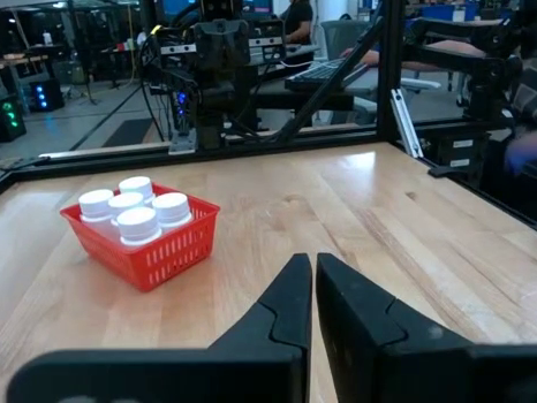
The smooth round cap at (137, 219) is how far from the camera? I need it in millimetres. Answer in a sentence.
The camera sees the smooth round cap at (137, 219) at a depth of 357 mm.
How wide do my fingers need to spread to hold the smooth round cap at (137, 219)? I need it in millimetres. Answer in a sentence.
A gripper closing on the smooth round cap at (137, 219) needs an opening of about 35 mm.
